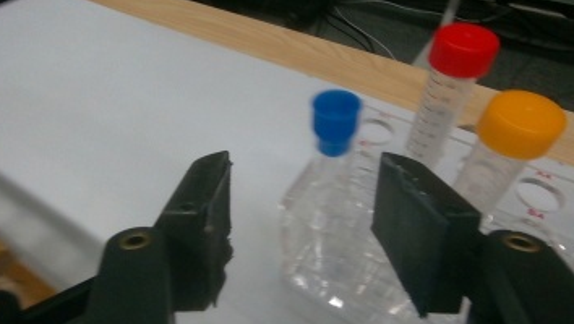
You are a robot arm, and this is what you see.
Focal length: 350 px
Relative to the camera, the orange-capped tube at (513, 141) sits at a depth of 106 millimeters.
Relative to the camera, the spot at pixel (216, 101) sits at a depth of 300 millimeters.
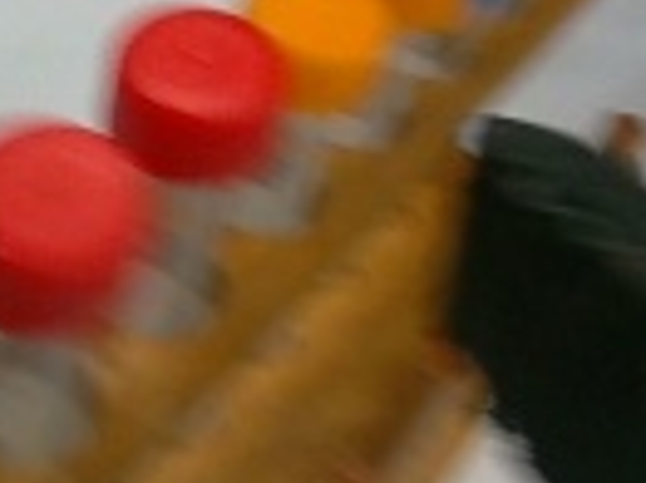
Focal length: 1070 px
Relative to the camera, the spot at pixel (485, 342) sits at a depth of 94 millimeters.
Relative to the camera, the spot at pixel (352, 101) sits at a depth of 152 millimeters.
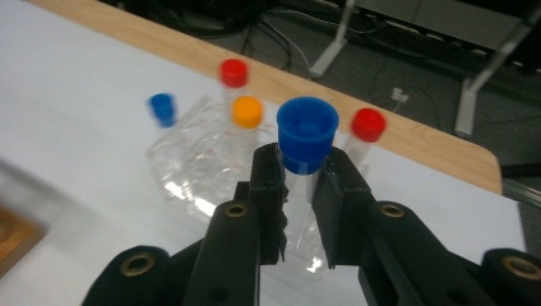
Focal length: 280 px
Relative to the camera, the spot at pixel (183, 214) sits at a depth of 255 millimeters.
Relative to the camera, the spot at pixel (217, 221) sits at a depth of 67 millimeters.
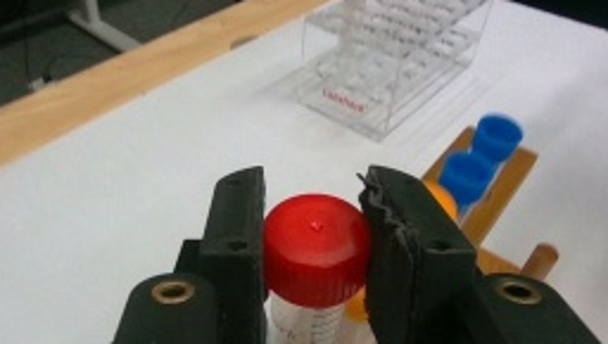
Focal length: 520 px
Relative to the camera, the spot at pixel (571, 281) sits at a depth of 302 millimeters.
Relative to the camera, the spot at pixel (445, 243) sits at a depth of 77 millimeters.
